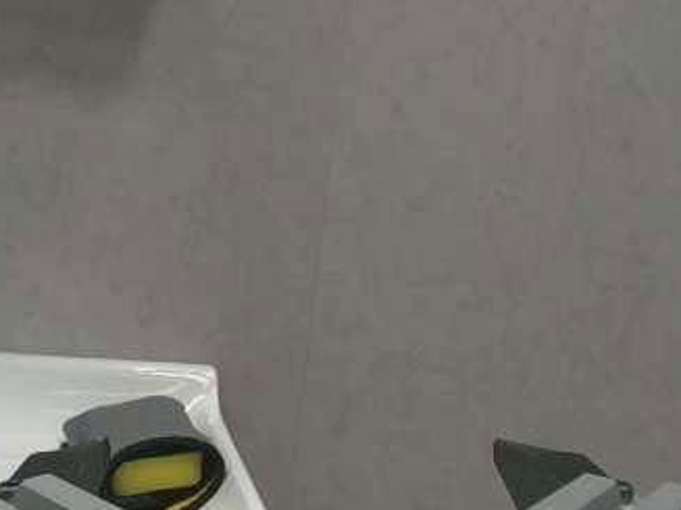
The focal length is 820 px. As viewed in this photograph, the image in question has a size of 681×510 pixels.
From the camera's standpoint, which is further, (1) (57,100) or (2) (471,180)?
(2) (471,180)

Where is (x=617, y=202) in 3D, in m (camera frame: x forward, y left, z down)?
(0.866, -0.282, -0.053)

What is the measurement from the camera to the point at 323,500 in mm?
816

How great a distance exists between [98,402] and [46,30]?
332 mm

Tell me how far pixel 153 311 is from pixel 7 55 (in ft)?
0.858

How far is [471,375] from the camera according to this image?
33.23 inches

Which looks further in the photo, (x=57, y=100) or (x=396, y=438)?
(x=396, y=438)

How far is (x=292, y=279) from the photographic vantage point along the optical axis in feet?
2.561

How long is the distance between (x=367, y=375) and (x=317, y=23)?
0.343m

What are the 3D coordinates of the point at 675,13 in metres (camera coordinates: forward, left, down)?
(0.860, -0.337, -0.245)

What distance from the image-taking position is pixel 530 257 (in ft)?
2.776

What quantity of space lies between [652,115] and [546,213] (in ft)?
0.498

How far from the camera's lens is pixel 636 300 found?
2.907ft

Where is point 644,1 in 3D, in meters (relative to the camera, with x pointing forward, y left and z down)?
(0.849, -0.302, -0.255)

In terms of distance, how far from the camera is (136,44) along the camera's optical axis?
2.344 ft

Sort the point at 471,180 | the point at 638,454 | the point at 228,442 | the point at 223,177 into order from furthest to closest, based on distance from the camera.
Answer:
the point at 638,454 > the point at 471,180 > the point at 223,177 > the point at 228,442

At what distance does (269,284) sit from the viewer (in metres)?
0.775

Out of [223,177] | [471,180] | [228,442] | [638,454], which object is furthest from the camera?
[638,454]

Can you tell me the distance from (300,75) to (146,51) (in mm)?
143

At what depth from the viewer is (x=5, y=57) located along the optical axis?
0.683 metres

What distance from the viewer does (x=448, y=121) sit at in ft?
2.645

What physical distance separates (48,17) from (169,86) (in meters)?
0.119

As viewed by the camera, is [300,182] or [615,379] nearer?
[300,182]
